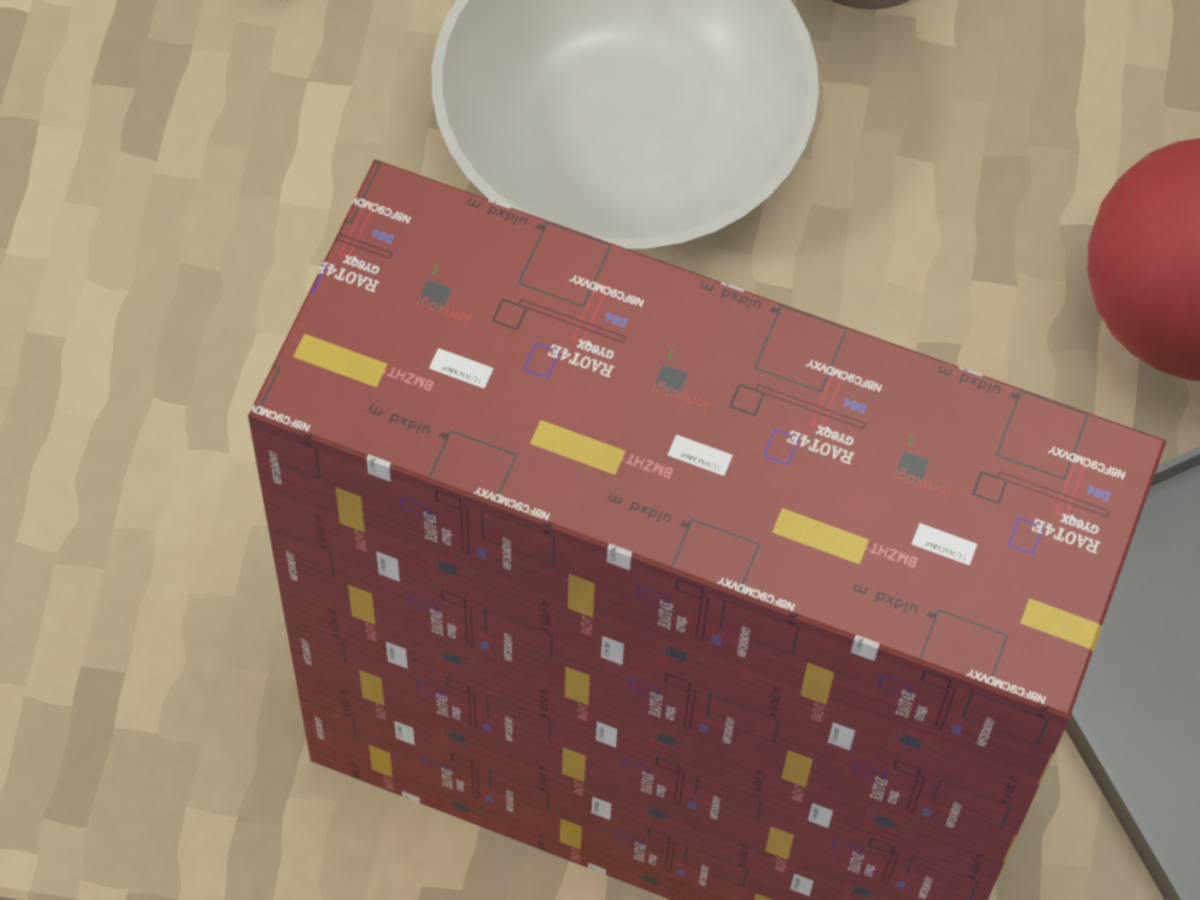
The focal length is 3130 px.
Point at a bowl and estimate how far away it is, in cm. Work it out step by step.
Position in the image: (626, 109)
Edges: (438, 124), (812, 124)
Size in pixels = 812 - 438 = 374 px
Actual size ~ 10.4 cm
Distance from the camera = focal length * actual size / size in pixels = 3130 * 10.4 / 374 = 87.0 cm
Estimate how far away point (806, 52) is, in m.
0.883
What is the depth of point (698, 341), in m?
0.639
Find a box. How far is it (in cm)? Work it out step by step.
Position in the image: (675, 561)
Edges: (251, 432), (1067, 722)
Size in pixels = sqrt((1067 - 251)**2 + (722 - 432)**2) = 866 px
Actual size ~ 17.4 cm
Distance from the camera = focal length * actual size / size in pixels = 3130 * 17.4 / 866 = 62.9 cm
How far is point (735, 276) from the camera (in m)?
0.883
